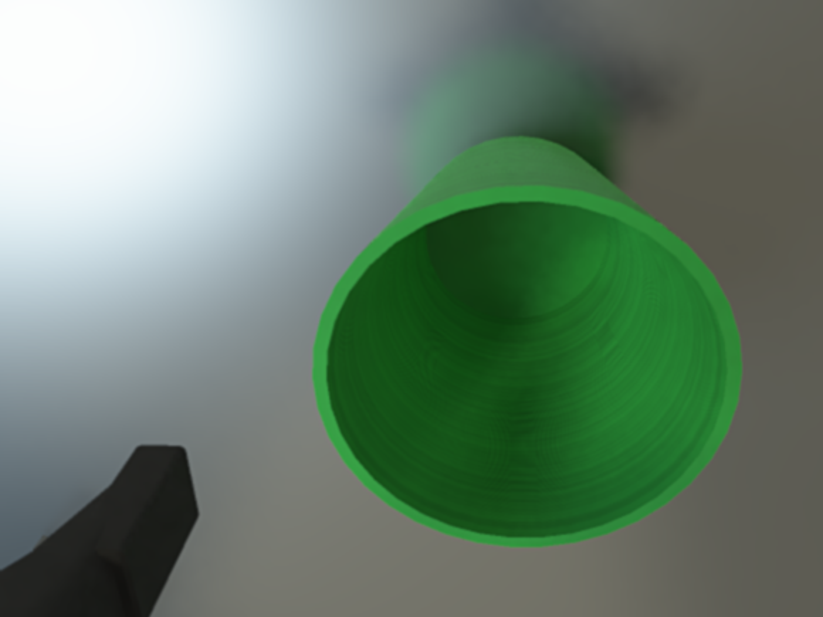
[request] how far forward must the claw go to be level with the cup
Use a full sentence.
[reply] The along-axis distance from the fingertips to the cup works out to 0.11 m.
[request] If the end effector travels 0.14 m straight along where it's pointed, does it stop short of the surface at (572, 454)?
[reply] no
[request] Is my end effector aligned on the surface at (572, 454) inside 0.03 m?
[reply] no
